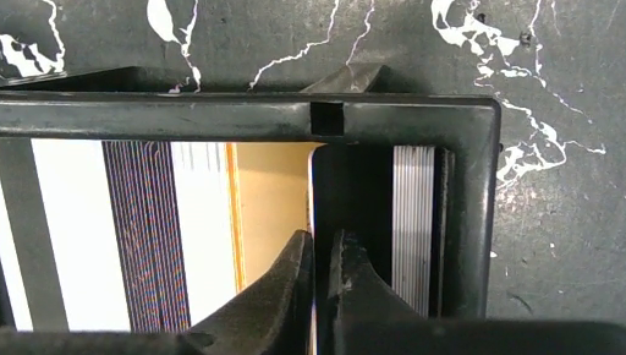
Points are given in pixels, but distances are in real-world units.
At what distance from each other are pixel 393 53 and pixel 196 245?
90mm

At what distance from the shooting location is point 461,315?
118 mm

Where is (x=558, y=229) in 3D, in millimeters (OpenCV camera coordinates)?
(88, 19, 184)

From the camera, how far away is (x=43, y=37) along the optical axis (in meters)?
0.200

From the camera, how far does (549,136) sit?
0.176m

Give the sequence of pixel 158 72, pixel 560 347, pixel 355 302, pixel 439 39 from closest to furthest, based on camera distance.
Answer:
pixel 560 347 → pixel 355 302 → pixel 439 39 → pixel 158 72

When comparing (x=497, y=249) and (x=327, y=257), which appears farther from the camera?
(x=497, y=249)

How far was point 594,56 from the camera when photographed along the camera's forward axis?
16.6 centimetres

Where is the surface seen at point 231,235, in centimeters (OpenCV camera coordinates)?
(-2.5, 1.8, 16.8)

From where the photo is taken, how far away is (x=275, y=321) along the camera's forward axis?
0.273 ft

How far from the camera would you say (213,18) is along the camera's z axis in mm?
186

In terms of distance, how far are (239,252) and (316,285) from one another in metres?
0.044

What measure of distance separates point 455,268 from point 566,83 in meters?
0.091

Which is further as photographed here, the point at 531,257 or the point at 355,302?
the point at 531,257

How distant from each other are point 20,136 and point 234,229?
6.4cm

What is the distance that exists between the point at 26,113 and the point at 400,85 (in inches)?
4.39

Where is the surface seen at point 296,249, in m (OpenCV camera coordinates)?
(-0.004, 0.017, 0.125)

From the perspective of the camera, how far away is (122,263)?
0.590 ft

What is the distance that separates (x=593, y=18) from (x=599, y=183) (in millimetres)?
55

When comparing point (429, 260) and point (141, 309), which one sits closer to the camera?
point (429, 260)

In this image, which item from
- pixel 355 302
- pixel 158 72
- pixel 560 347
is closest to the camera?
pixel 560 347

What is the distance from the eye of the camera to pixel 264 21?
183 millimetres

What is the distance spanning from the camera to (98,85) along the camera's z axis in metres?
0.180
